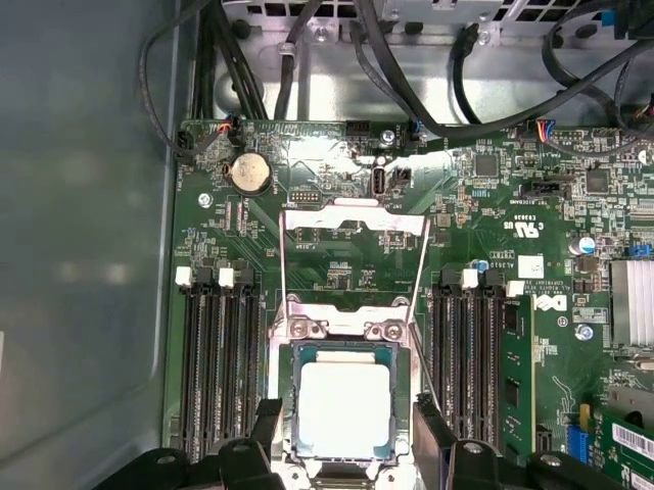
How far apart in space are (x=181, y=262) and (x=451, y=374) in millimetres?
147

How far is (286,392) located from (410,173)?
0.125 meters

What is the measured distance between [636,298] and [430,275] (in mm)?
99

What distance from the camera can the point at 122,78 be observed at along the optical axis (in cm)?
16.2

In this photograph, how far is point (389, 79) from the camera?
16.6cm

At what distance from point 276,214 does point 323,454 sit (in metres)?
0.119

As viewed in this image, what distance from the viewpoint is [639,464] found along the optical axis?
0.159 meters

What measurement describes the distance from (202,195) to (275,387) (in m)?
0.104

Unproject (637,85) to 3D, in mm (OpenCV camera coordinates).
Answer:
(172, -91, 221)

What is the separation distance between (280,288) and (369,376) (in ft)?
0.201

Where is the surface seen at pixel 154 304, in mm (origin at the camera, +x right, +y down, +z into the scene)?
(-83, 27, 197)

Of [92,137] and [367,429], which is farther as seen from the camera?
[367,429]

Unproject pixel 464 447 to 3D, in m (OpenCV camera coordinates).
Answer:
(0.037, 0.052, 0.106)

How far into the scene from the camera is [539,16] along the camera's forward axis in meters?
0.219

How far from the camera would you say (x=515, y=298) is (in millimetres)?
186

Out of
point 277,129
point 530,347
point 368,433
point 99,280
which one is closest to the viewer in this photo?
point 99,280

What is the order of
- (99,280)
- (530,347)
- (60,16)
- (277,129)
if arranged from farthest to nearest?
(277,129) > (530,347) > (99,280) > (60,16)

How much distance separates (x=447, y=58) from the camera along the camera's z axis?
23.1 cm

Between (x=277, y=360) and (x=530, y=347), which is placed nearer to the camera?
(x=530, y=347)

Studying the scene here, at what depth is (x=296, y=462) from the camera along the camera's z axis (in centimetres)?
19.5

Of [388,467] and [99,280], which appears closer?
[99,280]

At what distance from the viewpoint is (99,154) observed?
5.81 inches

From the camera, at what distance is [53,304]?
124 mm
